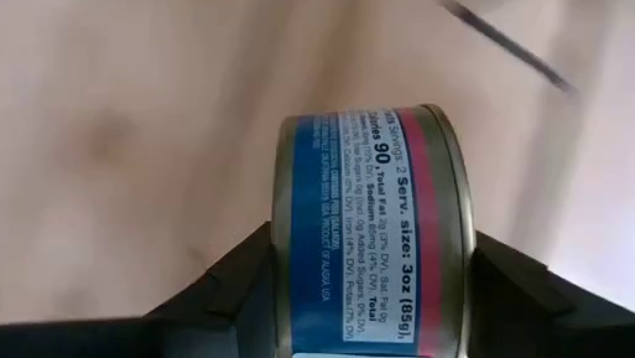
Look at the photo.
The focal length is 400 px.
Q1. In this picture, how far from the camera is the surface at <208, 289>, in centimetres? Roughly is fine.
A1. The surface at <208, 289> sits about 7 centimetres away.

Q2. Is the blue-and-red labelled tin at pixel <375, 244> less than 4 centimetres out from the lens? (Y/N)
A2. N

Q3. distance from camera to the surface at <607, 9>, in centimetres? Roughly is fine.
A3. That's 40 centimetres.

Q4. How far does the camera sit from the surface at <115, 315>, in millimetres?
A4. 273 millimetres from the camera.

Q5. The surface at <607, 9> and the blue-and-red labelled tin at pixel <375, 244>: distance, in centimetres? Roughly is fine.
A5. ~48 centimetres

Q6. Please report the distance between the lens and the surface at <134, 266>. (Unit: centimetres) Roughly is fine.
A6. Roughly 28 centimetres.

